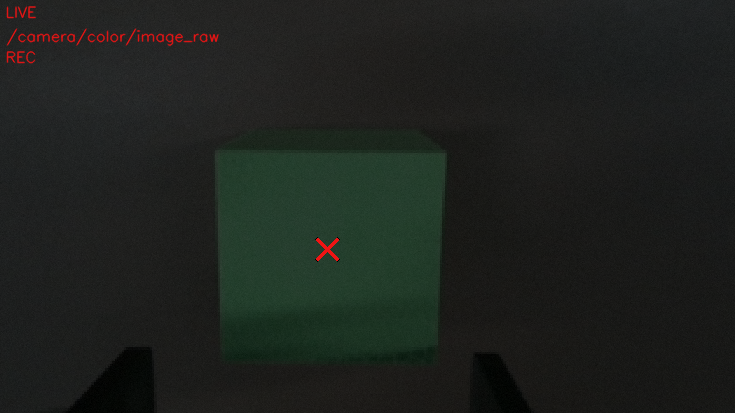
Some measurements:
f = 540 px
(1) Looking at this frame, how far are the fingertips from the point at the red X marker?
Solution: 5 cm
